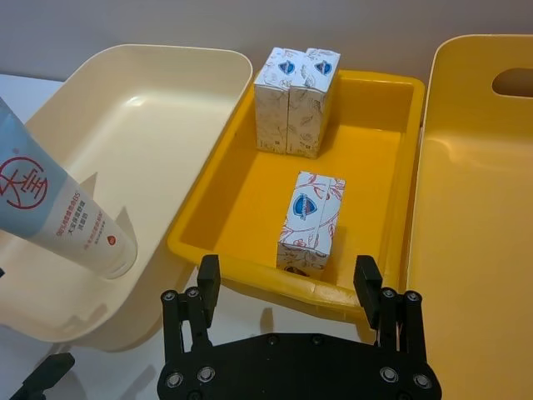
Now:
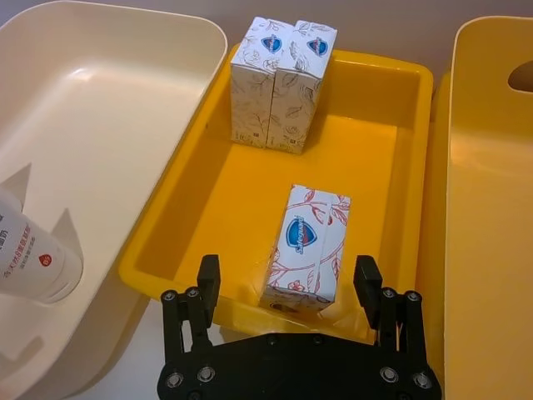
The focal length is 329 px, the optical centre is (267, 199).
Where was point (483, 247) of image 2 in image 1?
[478, 233]
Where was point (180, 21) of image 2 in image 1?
[215, 54]
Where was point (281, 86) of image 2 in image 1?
[294, 100]
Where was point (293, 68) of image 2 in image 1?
[303, 85]
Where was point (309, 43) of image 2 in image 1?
[316, 65]
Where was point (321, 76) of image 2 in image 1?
[325, 90]
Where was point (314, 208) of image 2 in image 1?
[315, 188]
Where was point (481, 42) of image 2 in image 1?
[461, 57]
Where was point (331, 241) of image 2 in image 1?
[328, 211]
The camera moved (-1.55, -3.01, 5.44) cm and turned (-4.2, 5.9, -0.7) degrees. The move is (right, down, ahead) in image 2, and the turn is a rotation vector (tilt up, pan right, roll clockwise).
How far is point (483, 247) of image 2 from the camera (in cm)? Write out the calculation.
Match in image 1: (478, 233)
Lens distortion: small
Without the rotation = (478, 233) rotated by (4.2, -5.9, 0.7) degrees = (432, 210)
Parallax in x = 432 - 483 = -51 px
Pixels from centre = 432 - 267 = 165 px
Depth = (focal length * move right - pixels from centre * move ahead) / parallax = (329 * (-1.55) - 165 * 5.44) / (-51) = (-509.95 - 897.6) / (-51) = -1407.55 / (-51) = 27.6 cm
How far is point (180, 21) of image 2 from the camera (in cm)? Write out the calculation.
Match in image 1: (215, 54)
Lens distortion: small
Without the rotation = (215, 54) rotated by (4.2, -5.9, 0.7) degrees = (179, 20)
Parallax in x = 179 - 180 = -1 px, too small to triangulate
Depth ~ 32.3 cm
